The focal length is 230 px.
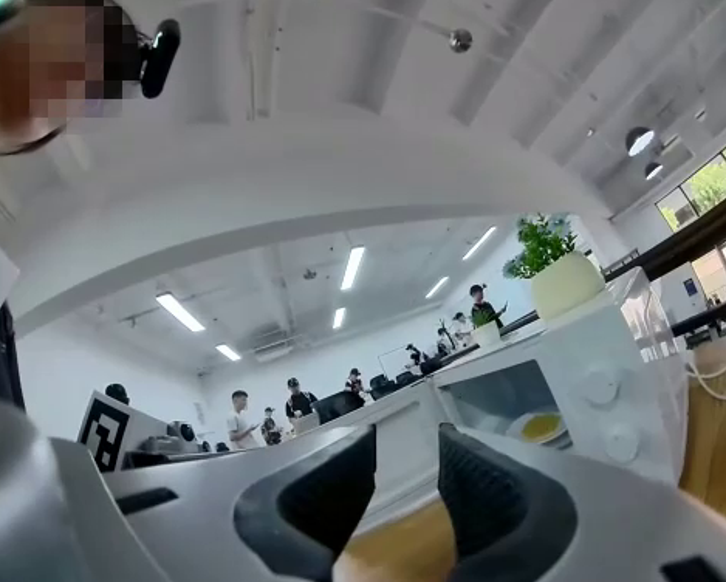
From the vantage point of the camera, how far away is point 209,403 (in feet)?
14.168

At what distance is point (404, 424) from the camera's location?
0.448 m

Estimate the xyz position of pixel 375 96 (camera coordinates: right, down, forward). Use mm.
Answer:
(48, -2000, 2064)

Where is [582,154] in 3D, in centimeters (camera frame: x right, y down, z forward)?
(368.9, -255.9, 270.1)

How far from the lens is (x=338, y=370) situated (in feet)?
15.909

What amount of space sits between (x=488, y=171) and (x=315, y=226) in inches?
82.81

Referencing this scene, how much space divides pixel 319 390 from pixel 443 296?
3.380 meters

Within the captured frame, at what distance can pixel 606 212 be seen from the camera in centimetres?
299.2

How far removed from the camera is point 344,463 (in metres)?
0.073

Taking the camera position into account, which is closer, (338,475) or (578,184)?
(338,475)

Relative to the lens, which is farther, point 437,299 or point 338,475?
point 437,299

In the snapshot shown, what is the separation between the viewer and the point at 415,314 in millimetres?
5021

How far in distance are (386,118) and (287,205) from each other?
5.417ft

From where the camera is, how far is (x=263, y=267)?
3290 millimetres

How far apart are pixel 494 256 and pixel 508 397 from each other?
4932 mm

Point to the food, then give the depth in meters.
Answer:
(544, 427), 0.311 meters

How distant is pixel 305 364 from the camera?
15.989 ft
